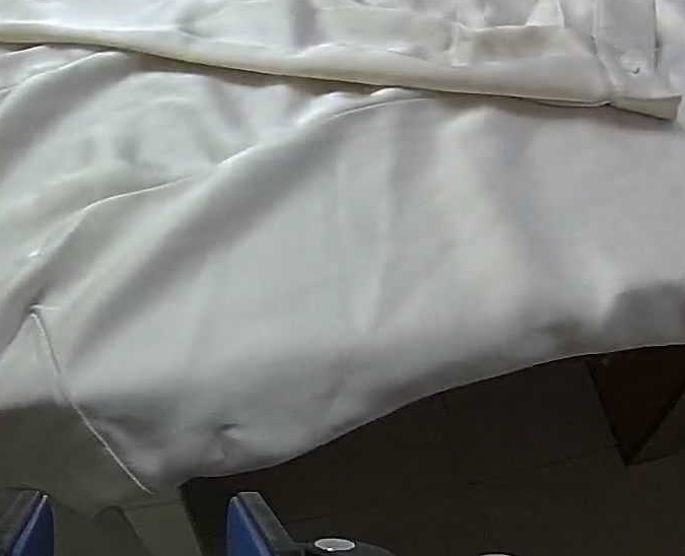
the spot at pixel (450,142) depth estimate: 323 mm.
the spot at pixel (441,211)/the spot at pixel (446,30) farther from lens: The spot at pixel (446,30).
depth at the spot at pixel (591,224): 296 mm.
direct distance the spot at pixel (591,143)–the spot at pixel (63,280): 232 mm.
